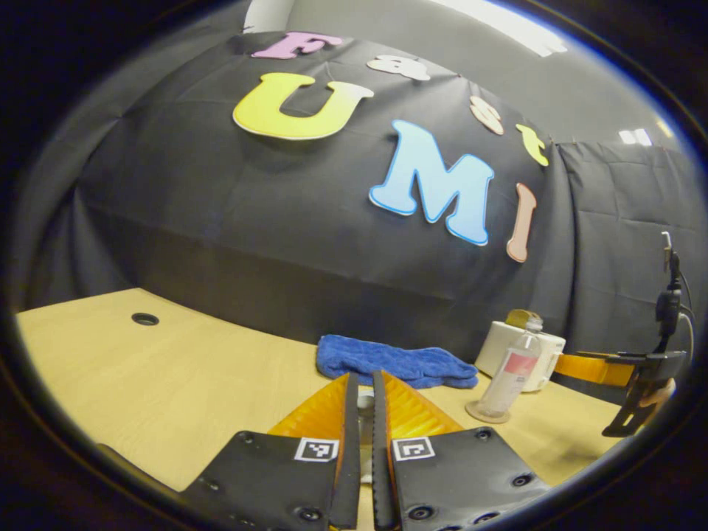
### Calculate the distance from point (563, 304) to point (305, 119). (in meters) Tell me briefly.
The actual distance between point (563, 304) and point (305, 119) is close to 1.247 m.

### camera to point (305, 119) distance pls
(in meters) Tell me briefly.
Point (305, 119) sits 0.487 m from the camera.

### Judging by depth only, is point (434, 296) nearer to the viewer than point (223, 304)?
No.

